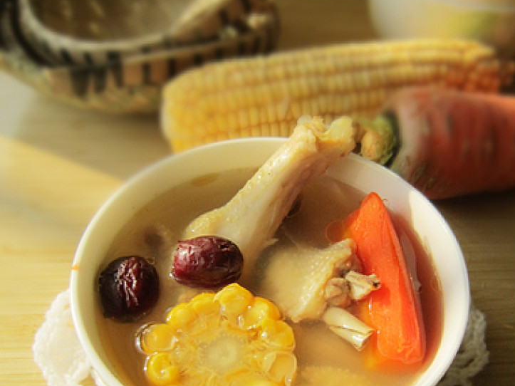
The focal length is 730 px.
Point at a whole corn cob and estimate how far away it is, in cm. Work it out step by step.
Position in the image: (315, 85)
Opposite edges: (160, 112), (513, 63)
Apparent size = sqrt((513 - 160)^2 + (112 - 63)^2) = 356 px
True size: about 14.0 cm
Depth = focal length * true size / apparent size = 730 * 14.0 / 356 = 28.7 cm
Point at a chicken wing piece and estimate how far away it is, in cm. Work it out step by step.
Position in the image: (276, 186)
Opposite edges: (184, 236), (346, 117)
Apparent size = sqrt((346 - 184)^2 + (236 - 117)^2) = 201 px
True size: about 6.4 cm
Depth = focal length * true size / apparent size = 730 * 6.4 / 201 = 23.2 cm
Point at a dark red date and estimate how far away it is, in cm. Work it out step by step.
Position in the image: (206, 262)
Opposite edges: (172, 263), (242, 260)
Apparent size = sqrt((242 - 172)^2 + (263 - 260)^2) = 70 px
True size: about 2.2 cm
Depth = focal length * true size / apparent size = 730 * 2.2 / 70 = 22.9 cm
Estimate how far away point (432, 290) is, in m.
0.224
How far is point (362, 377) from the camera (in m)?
0.219
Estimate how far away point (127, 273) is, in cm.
21.9
